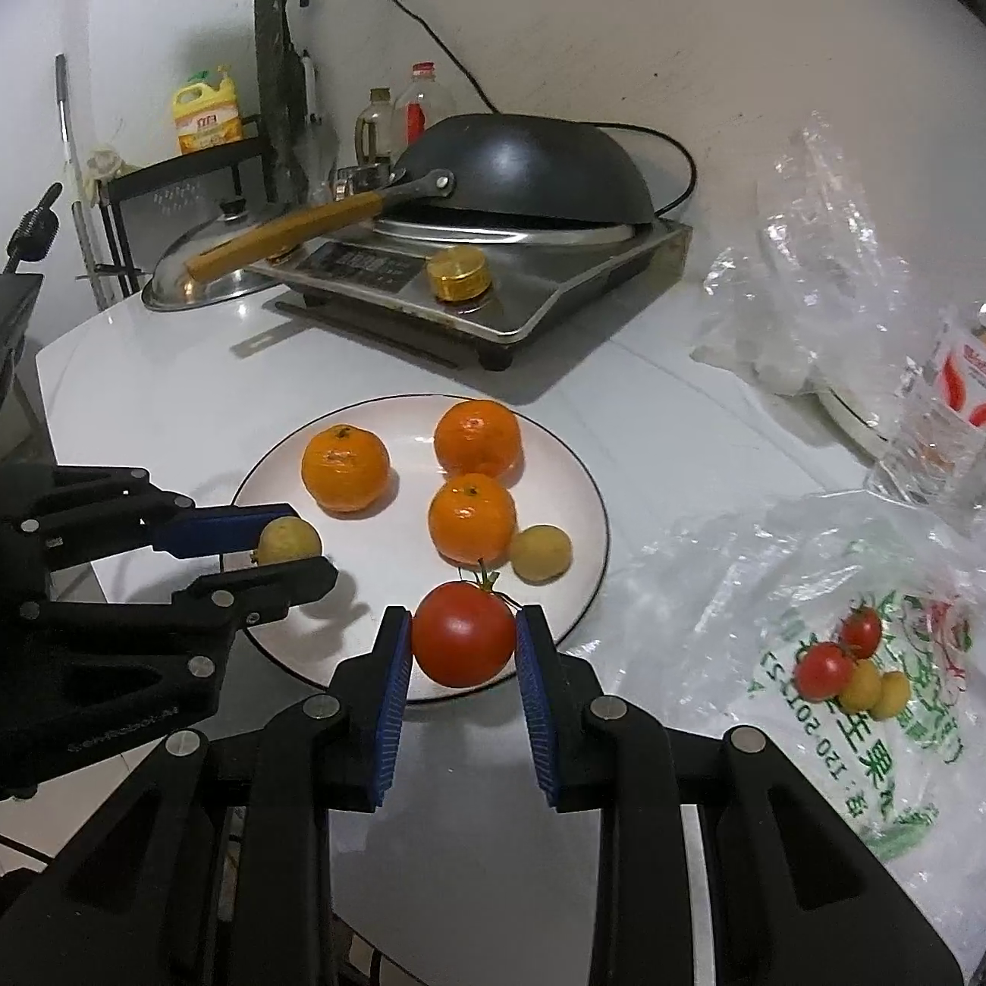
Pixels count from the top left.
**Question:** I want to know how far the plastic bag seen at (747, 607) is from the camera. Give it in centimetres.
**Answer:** Estimated at 15.7 cm.

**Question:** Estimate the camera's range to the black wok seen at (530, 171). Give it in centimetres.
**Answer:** Somewhere near 34.4 cm.

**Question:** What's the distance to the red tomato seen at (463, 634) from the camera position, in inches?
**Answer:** Its depth is about 4.3 in.

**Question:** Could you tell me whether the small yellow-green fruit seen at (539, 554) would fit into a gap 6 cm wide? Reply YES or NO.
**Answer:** YES.

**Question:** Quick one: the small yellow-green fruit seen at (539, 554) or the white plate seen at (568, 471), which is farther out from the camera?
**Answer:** Farther: the white plate

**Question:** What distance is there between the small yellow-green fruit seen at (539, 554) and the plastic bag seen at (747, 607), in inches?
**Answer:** Just about 3.6 in.

